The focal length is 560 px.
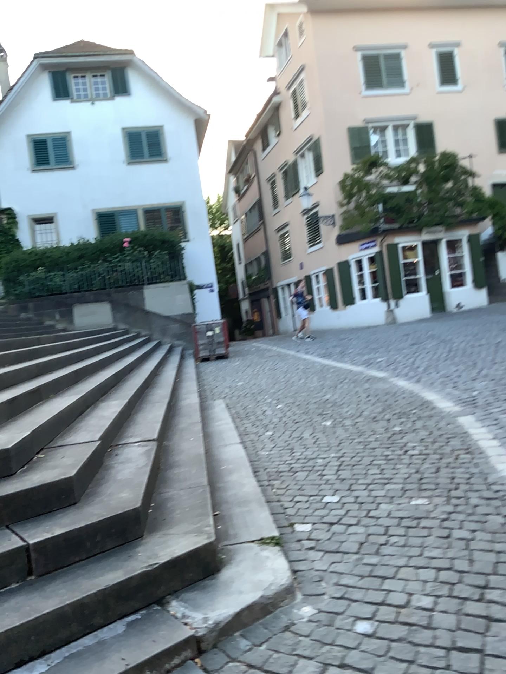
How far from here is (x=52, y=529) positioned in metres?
2.39

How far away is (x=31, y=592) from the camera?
2.16 m

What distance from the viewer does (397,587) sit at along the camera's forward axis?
2.32m

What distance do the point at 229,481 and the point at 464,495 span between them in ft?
4.82

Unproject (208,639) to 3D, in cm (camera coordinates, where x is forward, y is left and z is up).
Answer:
(205, 16, -114)

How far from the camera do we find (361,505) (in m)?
3.23

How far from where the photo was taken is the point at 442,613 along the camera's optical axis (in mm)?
2115

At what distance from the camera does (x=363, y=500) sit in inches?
130

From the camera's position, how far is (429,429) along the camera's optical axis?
183 inches

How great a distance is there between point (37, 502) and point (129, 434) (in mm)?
1391

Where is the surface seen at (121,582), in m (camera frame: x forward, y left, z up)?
(2.20, 0.51, -0.99)

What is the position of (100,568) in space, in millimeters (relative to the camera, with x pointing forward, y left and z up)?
(2301, 623, -983)

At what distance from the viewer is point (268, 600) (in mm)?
2240

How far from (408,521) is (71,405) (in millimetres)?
2651

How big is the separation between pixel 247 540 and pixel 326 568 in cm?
42

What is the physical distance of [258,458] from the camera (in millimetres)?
4426
